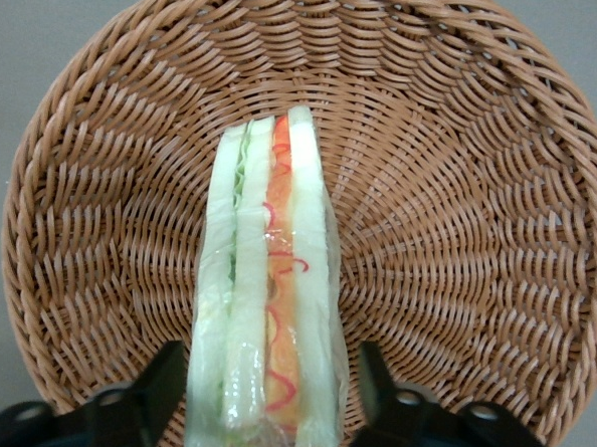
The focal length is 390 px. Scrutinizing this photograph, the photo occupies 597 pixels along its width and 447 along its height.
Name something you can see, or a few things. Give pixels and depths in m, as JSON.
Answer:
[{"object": "round reddish-brown basket", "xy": [461, 184], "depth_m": 0.210}, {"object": "sandwich", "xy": [269, 285], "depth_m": 0.137}]

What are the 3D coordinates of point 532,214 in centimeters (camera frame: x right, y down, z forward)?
(11.8, -0.5, 19.5)

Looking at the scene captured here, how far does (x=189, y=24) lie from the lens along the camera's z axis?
0.565 feet

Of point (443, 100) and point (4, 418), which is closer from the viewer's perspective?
point (4, 418)

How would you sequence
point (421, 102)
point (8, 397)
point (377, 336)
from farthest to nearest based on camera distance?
point (8, 397)
point (377, 336)
point (421, 102)

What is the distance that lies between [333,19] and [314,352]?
0.143 metres

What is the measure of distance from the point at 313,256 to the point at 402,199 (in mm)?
92

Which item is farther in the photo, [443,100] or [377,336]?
[377,336]

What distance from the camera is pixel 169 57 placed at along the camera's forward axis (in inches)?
7.14

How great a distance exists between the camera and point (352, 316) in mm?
228

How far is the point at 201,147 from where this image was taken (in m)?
0.214

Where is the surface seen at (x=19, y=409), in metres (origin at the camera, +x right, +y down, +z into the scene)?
(-0.075, 0.050, 0.104)

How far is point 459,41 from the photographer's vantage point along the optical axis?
165 millimetres

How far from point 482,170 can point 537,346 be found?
0.096 metres

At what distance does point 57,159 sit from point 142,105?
46mm

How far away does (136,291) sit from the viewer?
9.13 inches

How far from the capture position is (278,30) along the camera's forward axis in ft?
0.595

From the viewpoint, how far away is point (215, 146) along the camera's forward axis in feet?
0.698
